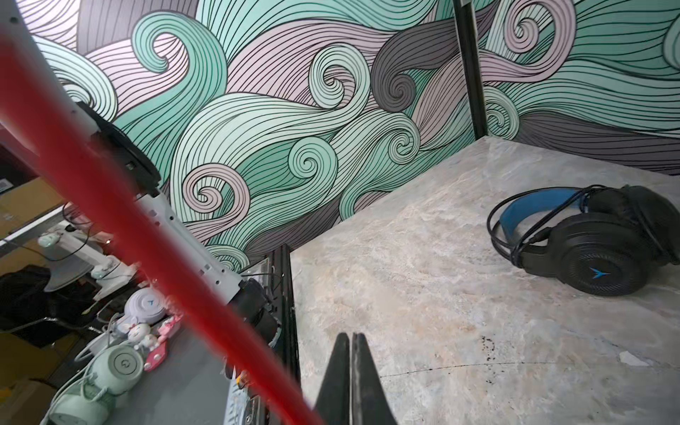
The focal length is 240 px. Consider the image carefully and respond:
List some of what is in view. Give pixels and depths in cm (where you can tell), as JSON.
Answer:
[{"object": "red cord", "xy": [110, 205]}, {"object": "black headphones", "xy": [589, 239], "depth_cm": 28.7}]

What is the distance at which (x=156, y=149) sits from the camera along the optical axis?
59.2 centimetres

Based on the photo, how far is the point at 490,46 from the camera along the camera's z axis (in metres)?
0.638

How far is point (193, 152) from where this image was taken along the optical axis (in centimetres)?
61.5

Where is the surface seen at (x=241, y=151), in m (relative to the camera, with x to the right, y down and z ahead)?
(-0.292, -0.145, 0.645)

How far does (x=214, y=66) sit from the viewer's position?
1.834 ft

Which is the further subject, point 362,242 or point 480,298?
point 362,242

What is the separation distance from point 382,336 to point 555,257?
10.86 inches

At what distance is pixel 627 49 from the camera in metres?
0.405

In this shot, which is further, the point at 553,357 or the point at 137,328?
the point at 137,328

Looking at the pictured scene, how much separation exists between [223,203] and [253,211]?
0.083 metres

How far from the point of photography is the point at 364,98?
26.60 inches

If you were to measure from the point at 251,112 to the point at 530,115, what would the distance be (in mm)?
724

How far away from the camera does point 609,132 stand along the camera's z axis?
480 millimetres

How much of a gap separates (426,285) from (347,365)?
16.06 inches

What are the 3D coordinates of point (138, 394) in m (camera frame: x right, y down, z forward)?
(-0.484, 0.397, 0.547)

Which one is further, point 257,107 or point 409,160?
point 409,160

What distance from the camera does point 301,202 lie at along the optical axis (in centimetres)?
74.8
